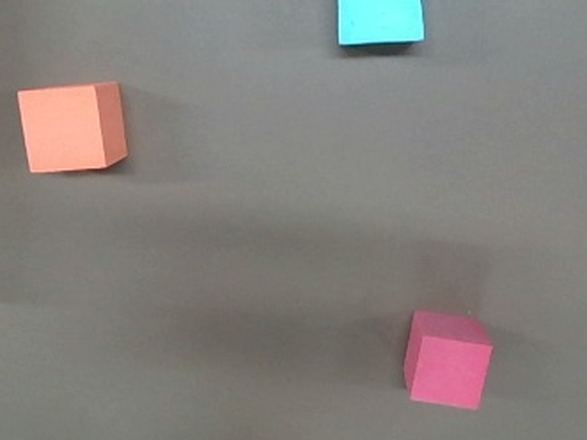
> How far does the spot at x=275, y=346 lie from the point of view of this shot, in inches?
About 24.6 inches
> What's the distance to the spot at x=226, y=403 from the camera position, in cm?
About 64.0 centimetres
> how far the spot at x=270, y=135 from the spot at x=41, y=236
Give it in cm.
About 22.1 centimetres
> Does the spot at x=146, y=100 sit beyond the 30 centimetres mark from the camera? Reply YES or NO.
YES
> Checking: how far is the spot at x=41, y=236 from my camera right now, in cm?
About 61.1 centimetres
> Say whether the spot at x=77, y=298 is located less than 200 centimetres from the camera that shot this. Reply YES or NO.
YES
